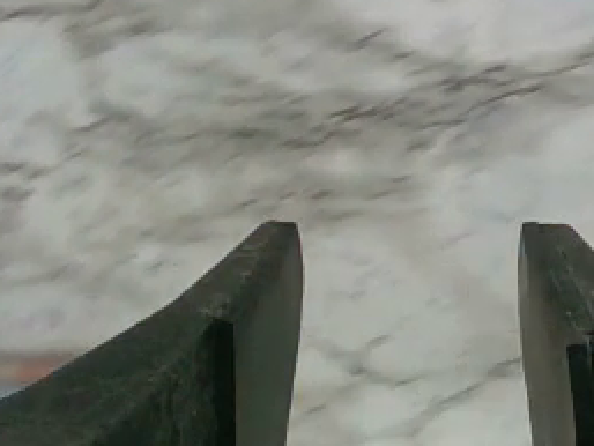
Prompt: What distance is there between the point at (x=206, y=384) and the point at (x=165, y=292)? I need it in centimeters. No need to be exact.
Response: 19cm

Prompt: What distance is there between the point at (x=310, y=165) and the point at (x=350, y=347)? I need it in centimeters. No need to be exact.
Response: 5cm

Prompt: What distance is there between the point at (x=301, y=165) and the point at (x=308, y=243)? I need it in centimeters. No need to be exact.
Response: 2cm

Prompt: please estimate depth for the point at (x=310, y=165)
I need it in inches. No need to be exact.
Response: 10in

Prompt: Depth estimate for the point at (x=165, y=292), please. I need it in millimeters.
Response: 280mm

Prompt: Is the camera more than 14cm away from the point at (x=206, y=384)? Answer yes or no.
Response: No

